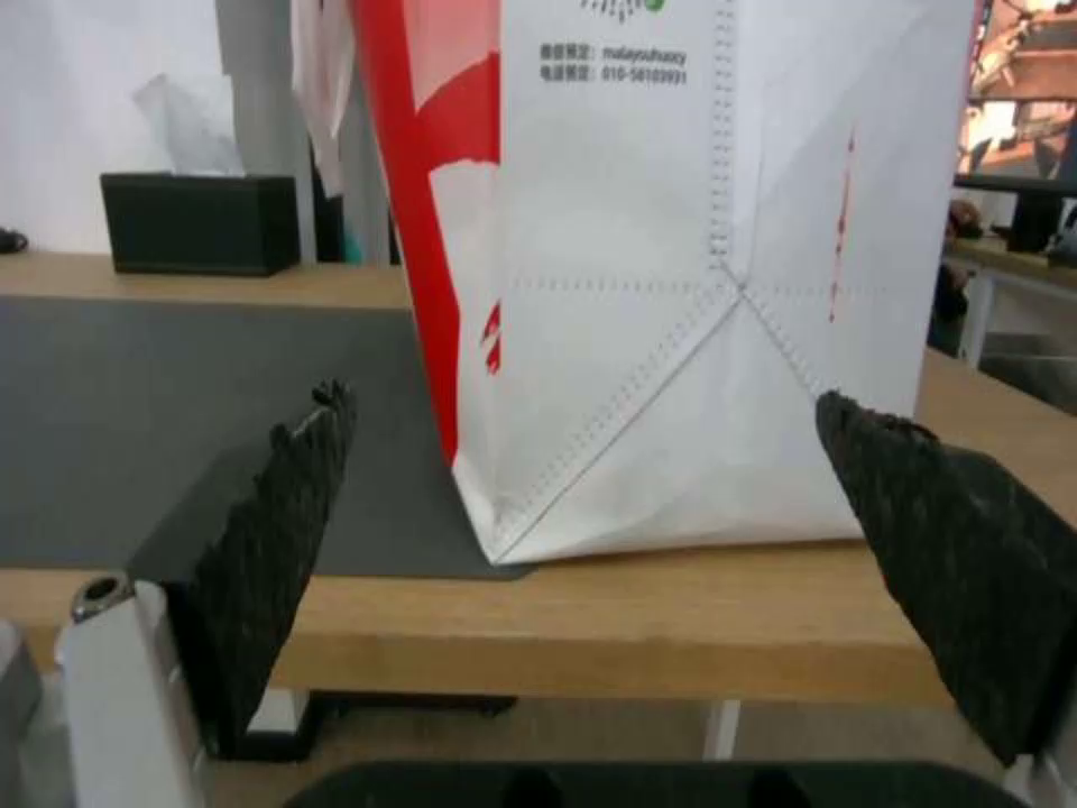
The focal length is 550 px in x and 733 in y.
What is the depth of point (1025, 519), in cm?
8.0
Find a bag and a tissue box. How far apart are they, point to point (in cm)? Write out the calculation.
Bag: pixel (671, 205), depth ≈ 20.6 cm
Tissue box: pixel (174, 226), depth ≈ 70.6 cm
Gap in the image plane ≈ 54.3 cm
Depth gap = 70.6 - 20.6 = 50.0 cm
Distance = √(gap in the image plane² + depth gap²) = √(54.3² + 50.0²) = 73.8 cm
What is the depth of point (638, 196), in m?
0.205
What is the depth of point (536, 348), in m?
0.215
